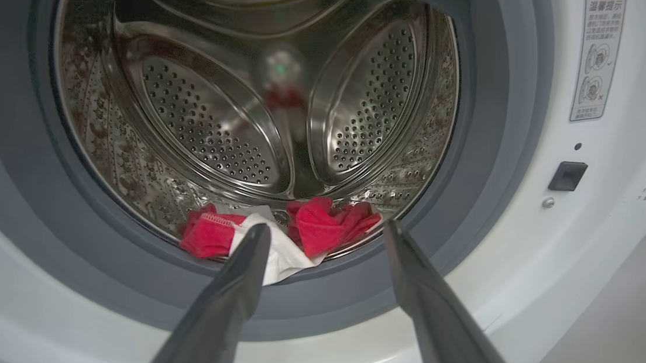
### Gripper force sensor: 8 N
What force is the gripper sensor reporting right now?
8 N

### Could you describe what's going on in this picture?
A gripper with two dark fingers is held in front of the open door of a white washing machine. Inside the shiny metal drum, some red and white pieces of fabric lie at the bottom. A label with printed text and small diagrams is stuck on the machine at the upper right.

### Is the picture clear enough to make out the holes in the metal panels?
Yes, the image is a little soft, but the holes are clearly visible.

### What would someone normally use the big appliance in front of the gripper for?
It is a washing machine, used for washing clothes and other fabrics.

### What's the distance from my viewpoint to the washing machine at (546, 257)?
0.214 meters

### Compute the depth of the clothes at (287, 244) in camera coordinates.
0.274 meters

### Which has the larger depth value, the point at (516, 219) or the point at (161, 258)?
the point at (161, 258)

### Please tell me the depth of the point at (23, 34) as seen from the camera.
0.143 meters

